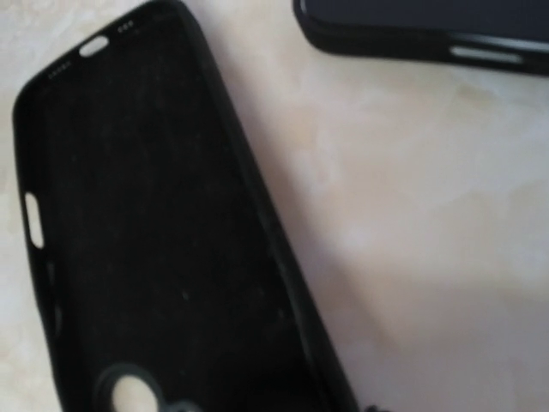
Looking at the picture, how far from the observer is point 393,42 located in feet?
0.356

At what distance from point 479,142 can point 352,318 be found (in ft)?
0.179

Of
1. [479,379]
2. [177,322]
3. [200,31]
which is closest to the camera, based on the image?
[479,379]

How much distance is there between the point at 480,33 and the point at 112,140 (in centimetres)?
11.1

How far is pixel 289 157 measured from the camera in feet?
0.390

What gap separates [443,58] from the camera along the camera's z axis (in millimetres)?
107

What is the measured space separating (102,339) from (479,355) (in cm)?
10.1

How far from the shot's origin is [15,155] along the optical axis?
14.5cm

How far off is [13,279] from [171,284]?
0.069 metres

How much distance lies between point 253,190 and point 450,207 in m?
0.050

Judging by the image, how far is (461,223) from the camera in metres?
0.101

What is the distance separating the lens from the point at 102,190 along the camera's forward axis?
0.131m

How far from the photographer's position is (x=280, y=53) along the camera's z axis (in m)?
0.128

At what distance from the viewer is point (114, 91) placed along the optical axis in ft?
0.459

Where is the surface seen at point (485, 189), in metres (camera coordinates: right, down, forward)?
(0.053, -0.004, 0.101)

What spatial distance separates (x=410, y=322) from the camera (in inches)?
3.91

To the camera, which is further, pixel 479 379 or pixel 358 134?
pixel 358 134

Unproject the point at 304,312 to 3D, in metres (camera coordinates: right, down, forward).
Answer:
(0.008, 0.025, 0.103)

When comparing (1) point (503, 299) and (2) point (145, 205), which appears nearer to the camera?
(1) point (503, 299)

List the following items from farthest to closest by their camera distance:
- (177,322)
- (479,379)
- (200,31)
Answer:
1. (200,31)
2. (177,322)
3. (479,379)

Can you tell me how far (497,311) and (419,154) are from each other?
43 millimetres

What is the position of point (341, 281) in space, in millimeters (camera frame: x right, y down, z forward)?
(18, 19, 107)
